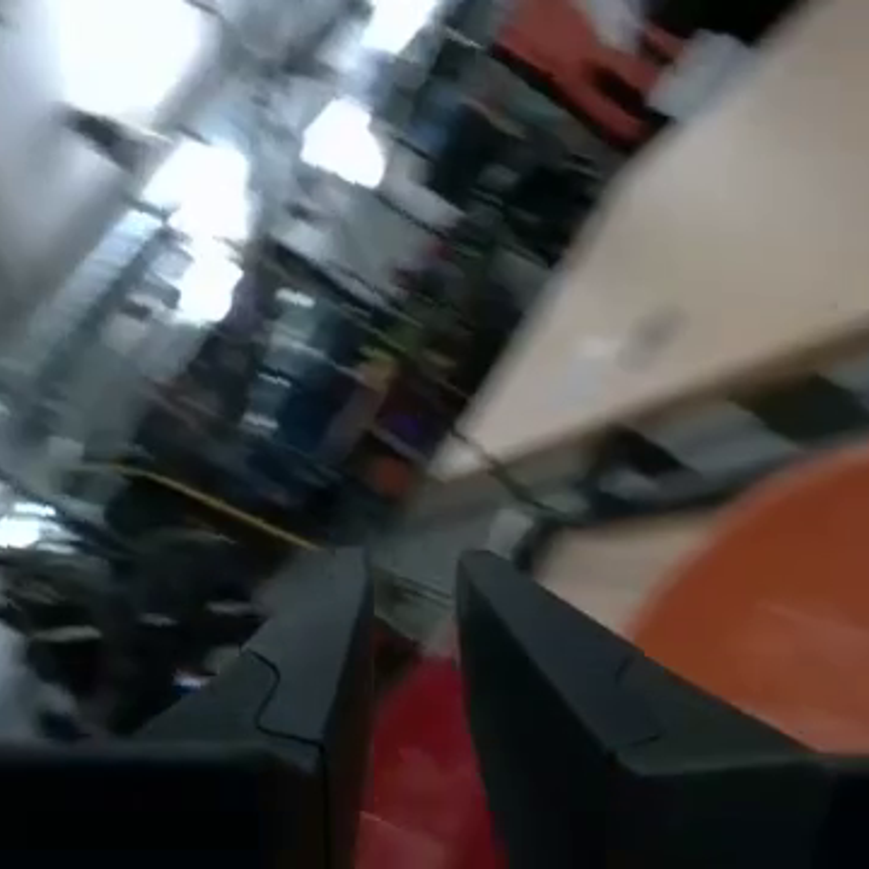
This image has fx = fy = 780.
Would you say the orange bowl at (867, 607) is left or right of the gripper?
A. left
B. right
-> B.
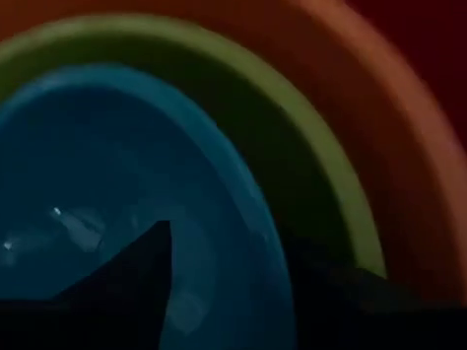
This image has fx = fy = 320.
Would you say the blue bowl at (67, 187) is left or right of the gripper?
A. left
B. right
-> A.
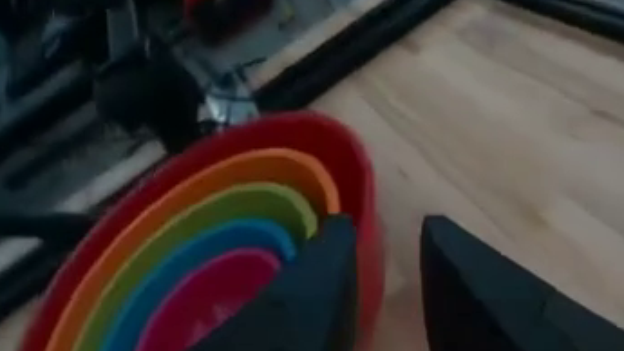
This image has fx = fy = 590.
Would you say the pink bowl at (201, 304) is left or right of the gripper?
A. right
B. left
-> B.
